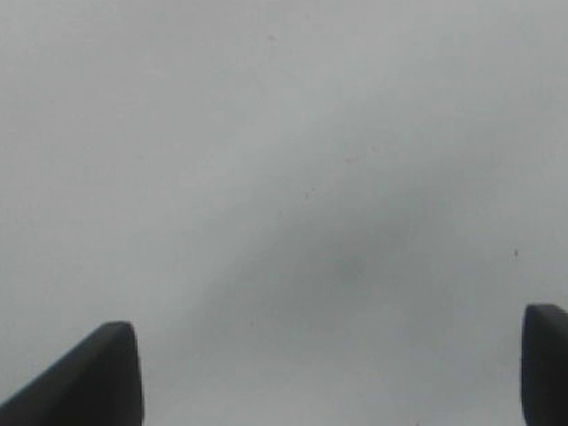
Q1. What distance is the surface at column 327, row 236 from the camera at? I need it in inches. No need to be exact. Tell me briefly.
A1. Its depth is about 11 inches.

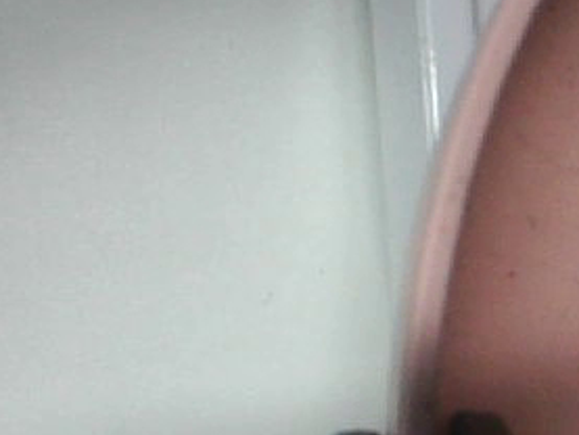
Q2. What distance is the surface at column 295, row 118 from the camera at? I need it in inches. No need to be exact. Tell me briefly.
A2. Its depth is about 7 inches.

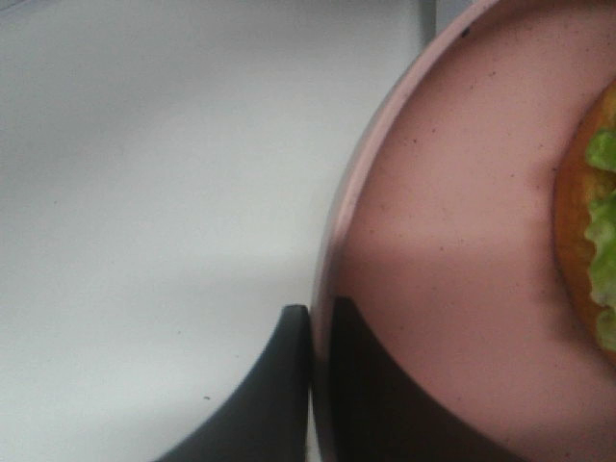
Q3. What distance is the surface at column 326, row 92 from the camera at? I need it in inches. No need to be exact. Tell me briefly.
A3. Its depth is about 8 inches.

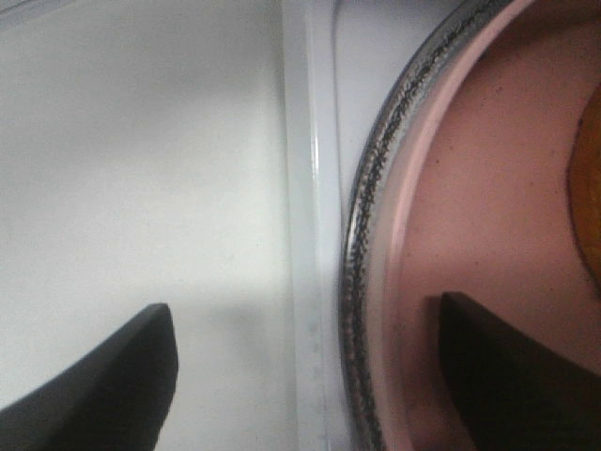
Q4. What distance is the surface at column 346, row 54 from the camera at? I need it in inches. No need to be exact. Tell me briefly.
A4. Its depth is about 6 inches.

